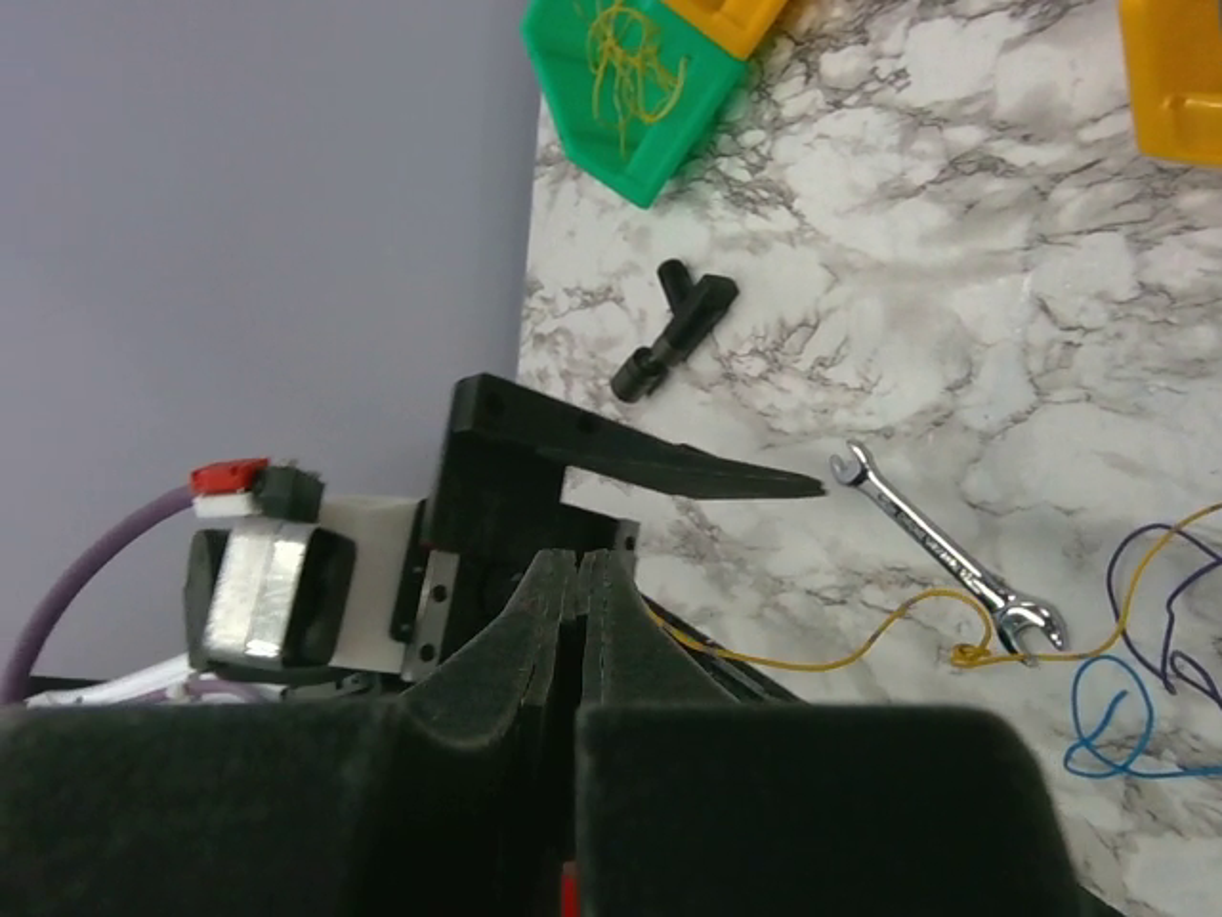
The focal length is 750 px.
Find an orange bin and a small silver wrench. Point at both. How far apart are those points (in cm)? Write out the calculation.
Orange bin: pixel (739, 33), depth: about 43.3 cm
Small silver wrench: pixel (1016, 612), depth: about 34.1 cm
Gap across the image: about 33.7 cm
Depth gap = 43.3 - 34.1 = 9.2 cm
Distance = sqrt(gap across the image^2 + depth gap^2) = sqrt(33.7^2 + 9.2^2) = 34.9 cm
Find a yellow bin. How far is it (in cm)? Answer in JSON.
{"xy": [1173, 37], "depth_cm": 23.5}
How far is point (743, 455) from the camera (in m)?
0.494
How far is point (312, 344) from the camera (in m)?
0.721
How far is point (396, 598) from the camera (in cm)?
25.4
